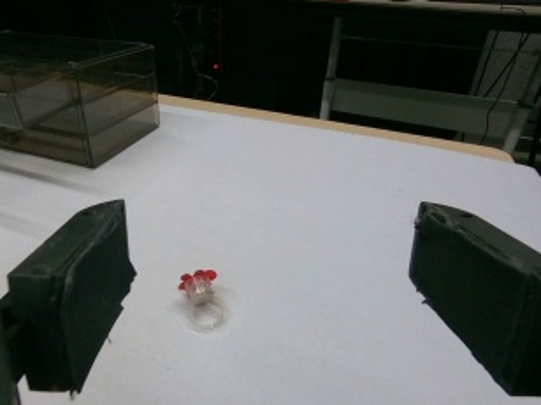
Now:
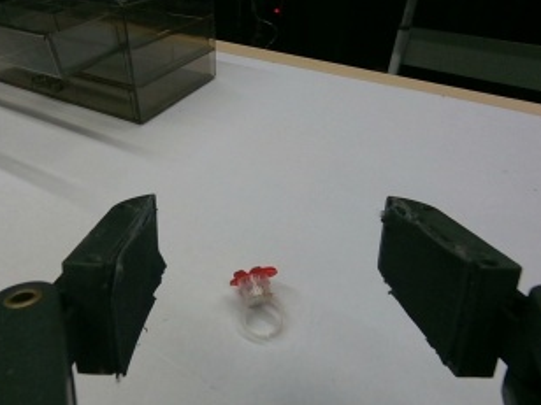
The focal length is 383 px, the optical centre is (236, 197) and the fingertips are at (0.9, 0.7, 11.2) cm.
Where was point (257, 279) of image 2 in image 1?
[200, 280]
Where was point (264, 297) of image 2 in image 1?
[206, 294]
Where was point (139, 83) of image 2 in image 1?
[91, 132]
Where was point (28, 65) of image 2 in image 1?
out of view
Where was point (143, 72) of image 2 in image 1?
[94, 123]
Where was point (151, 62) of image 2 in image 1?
[101, 114]
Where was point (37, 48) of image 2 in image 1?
out of view
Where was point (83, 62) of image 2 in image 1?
[41, 115]
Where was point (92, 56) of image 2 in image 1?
[48, 111]
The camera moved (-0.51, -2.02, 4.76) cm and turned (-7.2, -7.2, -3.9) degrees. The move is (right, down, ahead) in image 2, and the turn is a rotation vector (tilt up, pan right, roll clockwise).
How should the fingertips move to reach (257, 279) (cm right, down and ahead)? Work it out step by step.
Match in image 1: (200, 280)
Lens distortion: small
With the camera's turn undone = (200, 280) rotated by (7.2, 7.2, 3.9) degrees = (245, 229)
Parallax in y = 229 - 279 = -50 px
Pixels from centre = 229 - 197 = 32 px
Depth = (focal length * move down - pixels from centre * move ahead) / parallax = (383 * (-2.02) - 32 * 4.76) / (-50) = (-773.66 - 152.32) / (-50) = -925.98 / (-50) = 18.5 cm
Right of the camera = (x - centre x) * depth / focal length = (257 - 236) * 18.5 / 383 = 1.0 cm
Down from the camera = (y - centre y) * depth / focal length = (279 - 197) * 18.5 / 383 = 4.0 cm
Offset = (right, down, depth) - fingertips = (1.0, 4.0, 18.5) - (0.9, 0.7, 11.2) = (0.1, 3.3, 7.3) cm
Would the fingertips close on that exact spot? no
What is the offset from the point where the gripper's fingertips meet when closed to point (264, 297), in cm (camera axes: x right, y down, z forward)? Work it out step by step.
Match in image 1: (206, 294)
Lens distortion: small
With the camera's turn undone = (206, 294) rotated by (7.2, 7.2, 3.9) degrees = (250, 243)
Parallax in y = 243 - 297 = -54 px
Pixels from centre = 243 - 197 = 46 px
Depth = (focal length * move down - pixels from centre * move ahead) / parallax = (383 * (-2.02) - 46 * 4.76) / (-54) = (-773.66 - 218.96) / (-54) = -992.62 / (-54) = 18.4 cm
Right of the camera = (x - centre x) * depth / focal length = (264 - 236) * 18.4 / 383 = 1.3 cm
Down from the camera = (y - centre y) * depth / focal length = (297 - 197) * 18.4 / 383 = 4.8 cm
Offset = (right, down, depth) - fingertips = (1.3, 4.8, 18.4) - (0.9, 0.7, 11.2) = (0.4, 4.1, 7.2) cm
Would the fingertips close on that exact spot? no
